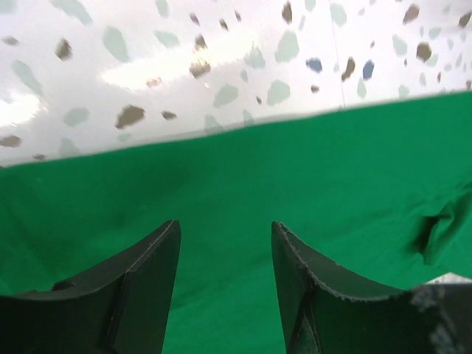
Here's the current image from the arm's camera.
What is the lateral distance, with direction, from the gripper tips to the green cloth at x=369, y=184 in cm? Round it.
13 cm to the right

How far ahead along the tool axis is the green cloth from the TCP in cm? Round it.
about 10 cm

